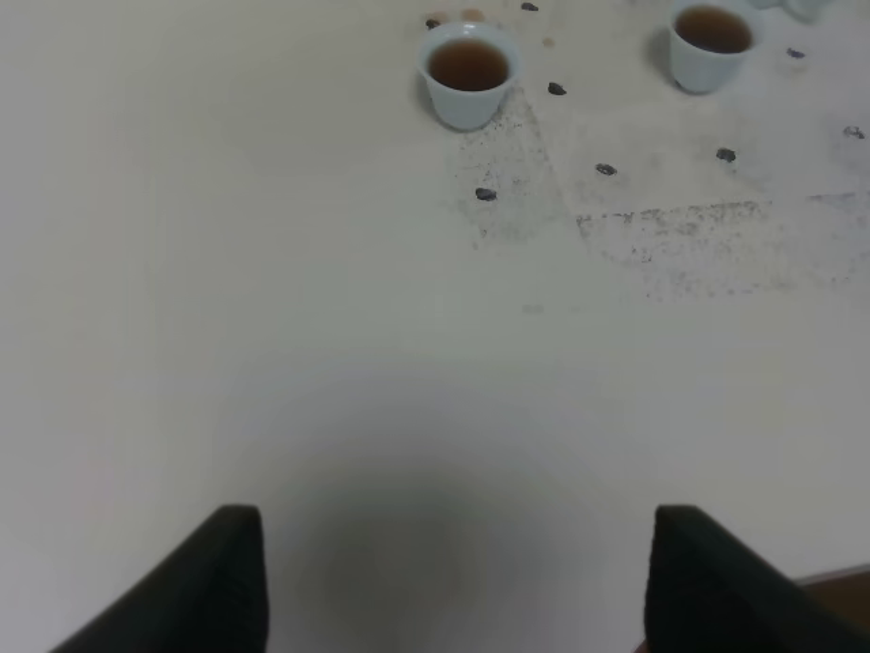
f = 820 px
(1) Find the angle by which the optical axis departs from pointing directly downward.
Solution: 33 deg
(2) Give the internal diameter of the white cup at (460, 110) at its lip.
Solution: 5 centimeters
